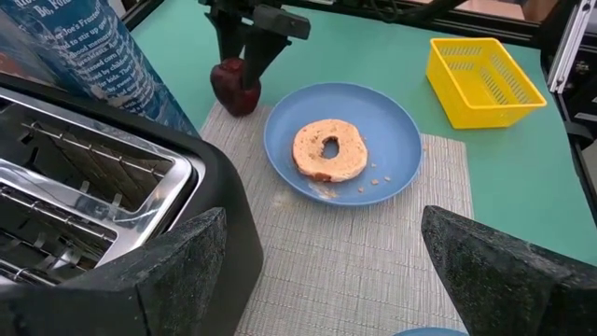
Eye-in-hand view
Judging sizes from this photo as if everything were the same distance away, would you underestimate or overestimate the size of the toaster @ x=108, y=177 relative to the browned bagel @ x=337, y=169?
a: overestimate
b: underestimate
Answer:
a
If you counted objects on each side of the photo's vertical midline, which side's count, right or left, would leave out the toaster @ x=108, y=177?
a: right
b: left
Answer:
a
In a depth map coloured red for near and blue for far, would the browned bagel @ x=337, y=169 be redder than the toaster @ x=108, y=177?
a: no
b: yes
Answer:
a
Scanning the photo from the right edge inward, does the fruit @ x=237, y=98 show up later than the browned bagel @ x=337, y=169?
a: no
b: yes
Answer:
b
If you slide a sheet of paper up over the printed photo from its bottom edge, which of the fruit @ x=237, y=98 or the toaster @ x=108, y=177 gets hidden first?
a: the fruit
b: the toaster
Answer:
b
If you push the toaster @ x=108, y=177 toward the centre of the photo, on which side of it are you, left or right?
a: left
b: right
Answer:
a
